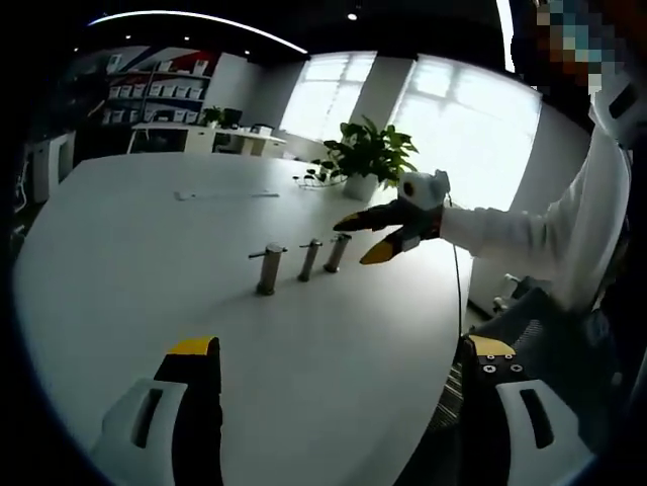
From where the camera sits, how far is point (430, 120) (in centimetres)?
214.0

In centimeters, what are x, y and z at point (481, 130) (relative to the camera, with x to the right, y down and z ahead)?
(166.0, -133.5, 176.4)

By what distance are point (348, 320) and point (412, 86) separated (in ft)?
10.13

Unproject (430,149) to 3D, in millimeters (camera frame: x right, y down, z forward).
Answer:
(1128, -1177, 2225)

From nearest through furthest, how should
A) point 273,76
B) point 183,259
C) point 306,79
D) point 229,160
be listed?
point 183,259 < point 229,160 < point 306,79 < point 273,76

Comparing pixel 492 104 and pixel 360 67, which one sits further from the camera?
pixel 360 67

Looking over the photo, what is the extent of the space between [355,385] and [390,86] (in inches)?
126.74

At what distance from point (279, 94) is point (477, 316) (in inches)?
215.91

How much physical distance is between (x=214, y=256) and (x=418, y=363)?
0.32m

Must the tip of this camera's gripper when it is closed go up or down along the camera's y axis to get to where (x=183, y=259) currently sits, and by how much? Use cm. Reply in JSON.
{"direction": "up", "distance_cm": 4.1}

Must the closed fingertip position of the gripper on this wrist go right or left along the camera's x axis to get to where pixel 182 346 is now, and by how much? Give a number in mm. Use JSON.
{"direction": "left", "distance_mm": 78}

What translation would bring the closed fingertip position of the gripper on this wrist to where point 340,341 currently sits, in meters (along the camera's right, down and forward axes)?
(0.000, 0.051, 0.116)

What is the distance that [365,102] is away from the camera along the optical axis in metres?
2.57

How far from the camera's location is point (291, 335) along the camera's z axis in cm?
21.6

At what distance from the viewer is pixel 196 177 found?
0.51m

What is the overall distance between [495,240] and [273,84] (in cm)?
567.1

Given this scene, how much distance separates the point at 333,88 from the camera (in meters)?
3.04

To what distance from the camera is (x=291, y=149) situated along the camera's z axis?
374.7 cm

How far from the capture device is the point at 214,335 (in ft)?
0.58

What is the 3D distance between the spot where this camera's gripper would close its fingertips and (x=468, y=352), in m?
0.07

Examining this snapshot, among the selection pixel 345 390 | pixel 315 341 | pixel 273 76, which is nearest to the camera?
pixel 345 390

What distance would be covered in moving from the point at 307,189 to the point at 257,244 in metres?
0.47

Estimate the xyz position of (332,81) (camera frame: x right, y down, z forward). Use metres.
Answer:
(-0.086, -2.973, 3.018)

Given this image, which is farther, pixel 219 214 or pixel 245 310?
pixel 219 214

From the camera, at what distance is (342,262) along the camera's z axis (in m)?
0.39

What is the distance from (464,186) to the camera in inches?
81.05

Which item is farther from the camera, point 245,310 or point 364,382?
point 245,310
